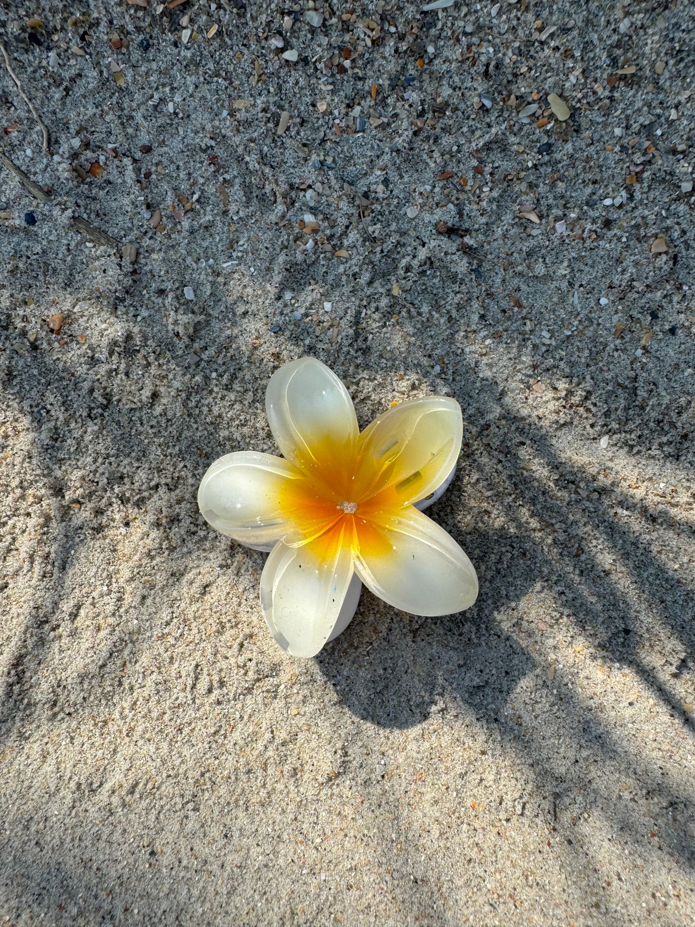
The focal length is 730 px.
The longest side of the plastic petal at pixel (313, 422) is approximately 3.8 cm.
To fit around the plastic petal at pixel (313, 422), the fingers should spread 2.2 cm.
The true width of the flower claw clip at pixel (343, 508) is 7.1 cm.
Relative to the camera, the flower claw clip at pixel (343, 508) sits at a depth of 19.3 cm.
